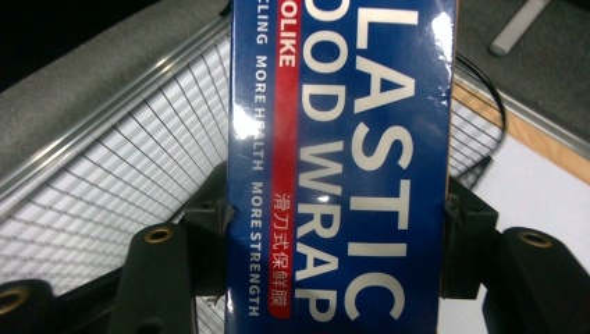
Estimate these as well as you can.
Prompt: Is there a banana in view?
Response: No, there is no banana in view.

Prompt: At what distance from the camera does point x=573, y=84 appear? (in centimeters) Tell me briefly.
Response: Roughly 114.6 centimetres from the viewpoint.

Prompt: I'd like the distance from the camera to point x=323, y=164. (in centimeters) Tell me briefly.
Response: 6.2 centimetres, roughly.

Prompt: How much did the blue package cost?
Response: I can't tell its price from this photo.

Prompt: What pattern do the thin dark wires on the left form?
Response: Grid

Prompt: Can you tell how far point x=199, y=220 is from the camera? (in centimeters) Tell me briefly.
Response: It's about 6.2 centimetres away.

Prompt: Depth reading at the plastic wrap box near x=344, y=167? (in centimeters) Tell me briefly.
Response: Its depth is about 6.3 centimetres.

